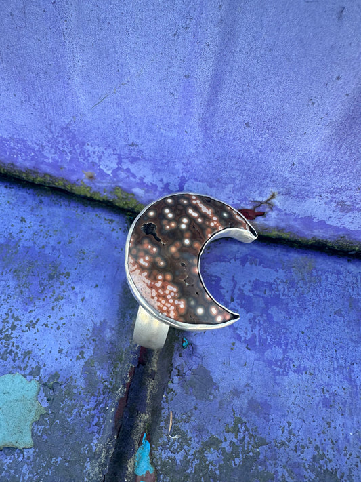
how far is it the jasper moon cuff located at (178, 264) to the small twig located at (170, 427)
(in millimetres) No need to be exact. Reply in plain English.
As the crow flies, the jasper moon cuff located at (178, 264) to the small twig located at (170, 427) is 45 mm.
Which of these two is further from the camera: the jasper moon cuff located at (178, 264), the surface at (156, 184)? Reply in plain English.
Of the two, the jasper moon cuff located at (178, 264) and the surface at (156, 184), the farther is the surface at (156, 184).
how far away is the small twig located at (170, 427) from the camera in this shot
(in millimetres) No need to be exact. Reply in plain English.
The depth at the small twig located at (170, 427) is 90 mm.
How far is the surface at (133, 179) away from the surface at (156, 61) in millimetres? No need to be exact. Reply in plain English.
A string stretched from the surface at (133, 179) to the surface at (156, 61) would measure 35 mm.
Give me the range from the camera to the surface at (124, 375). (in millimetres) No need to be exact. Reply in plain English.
The z-distance from the camera to the surface at (124, 375) is 94 mm.
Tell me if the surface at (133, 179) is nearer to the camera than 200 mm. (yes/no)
Yes
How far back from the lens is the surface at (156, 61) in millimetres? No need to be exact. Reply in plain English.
The picture puts the surface at (156, 61) at a depth of 77 mm.
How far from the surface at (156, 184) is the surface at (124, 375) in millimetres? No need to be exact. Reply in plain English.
Straight-line distance, the surface at (124, 375) to the surface at (156, 184): 56 mm.
